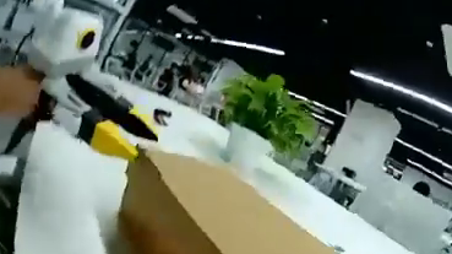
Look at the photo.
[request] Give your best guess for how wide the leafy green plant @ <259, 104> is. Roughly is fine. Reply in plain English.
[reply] Best guess: 7 inches.
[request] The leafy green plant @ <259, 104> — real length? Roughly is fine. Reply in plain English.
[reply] Roughly 14 inches at its longest.
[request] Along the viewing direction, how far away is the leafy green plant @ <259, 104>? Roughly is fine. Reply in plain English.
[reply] About 32 inches from the camera.
